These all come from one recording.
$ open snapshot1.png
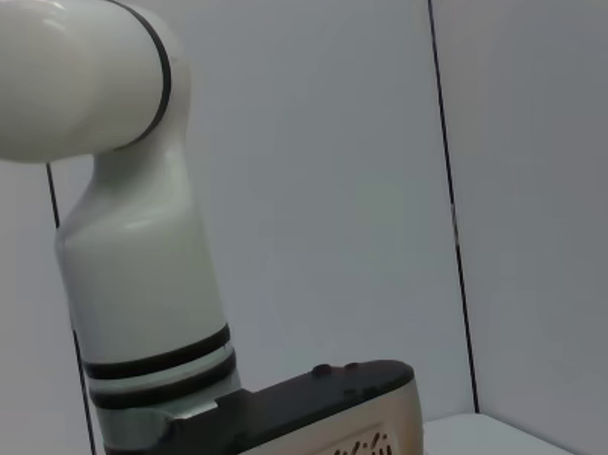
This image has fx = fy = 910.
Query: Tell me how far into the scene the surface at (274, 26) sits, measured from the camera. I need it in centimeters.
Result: 91.5 cm.
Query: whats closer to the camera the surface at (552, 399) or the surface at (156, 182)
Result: The surface at (156, 182), by the look of it.
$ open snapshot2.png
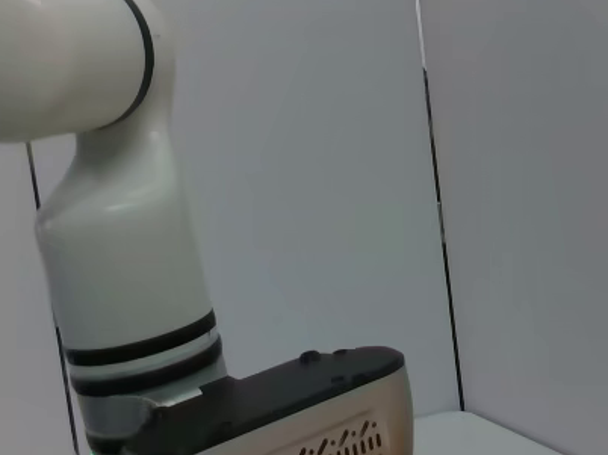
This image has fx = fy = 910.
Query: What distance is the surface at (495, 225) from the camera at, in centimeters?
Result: About 88.0 cm.
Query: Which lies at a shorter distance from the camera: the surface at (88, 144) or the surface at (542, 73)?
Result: I'd say the surface at (88, 144).
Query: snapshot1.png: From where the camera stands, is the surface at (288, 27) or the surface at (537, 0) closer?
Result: The surface at (537, 0) is nearer the lens.
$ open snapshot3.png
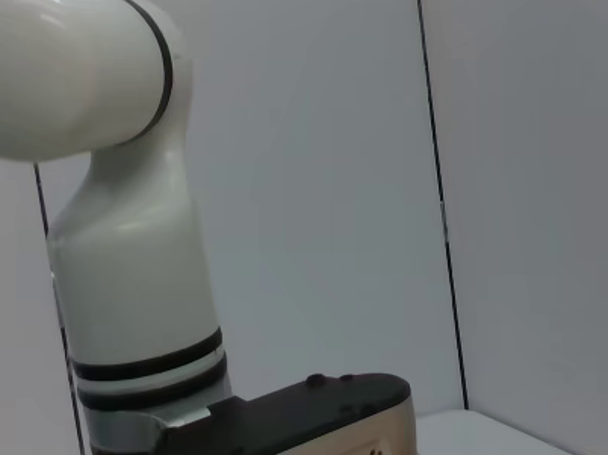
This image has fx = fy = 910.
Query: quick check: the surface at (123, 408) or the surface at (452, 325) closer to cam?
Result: The surface at (123, 408), I think.
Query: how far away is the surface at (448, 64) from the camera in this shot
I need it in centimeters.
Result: The depth is 92.6 cm.
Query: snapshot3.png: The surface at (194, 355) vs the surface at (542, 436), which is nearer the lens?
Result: The nearer one is the surface at (194, 355).
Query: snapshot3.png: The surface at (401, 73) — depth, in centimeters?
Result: Maybe 96.0 cm.
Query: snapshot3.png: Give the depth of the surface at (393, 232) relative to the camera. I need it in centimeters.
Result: About 96.7 cm.
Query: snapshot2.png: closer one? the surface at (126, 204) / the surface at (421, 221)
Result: The surface at (126, 204).
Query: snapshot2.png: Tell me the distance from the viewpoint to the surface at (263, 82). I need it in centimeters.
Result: Maybe 91.5 cm.
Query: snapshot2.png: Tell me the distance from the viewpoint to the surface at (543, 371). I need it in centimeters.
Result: The camera is 83.8 cm from the surface at (543, 371).
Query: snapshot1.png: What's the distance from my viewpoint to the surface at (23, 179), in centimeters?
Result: Roughly 85.4 cm from the viewpoint.
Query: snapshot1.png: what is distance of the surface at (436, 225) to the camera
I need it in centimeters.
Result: Depth: 97.6 cm.
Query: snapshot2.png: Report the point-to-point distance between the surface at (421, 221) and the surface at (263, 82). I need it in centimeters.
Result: Estimated: 22.3 cm.
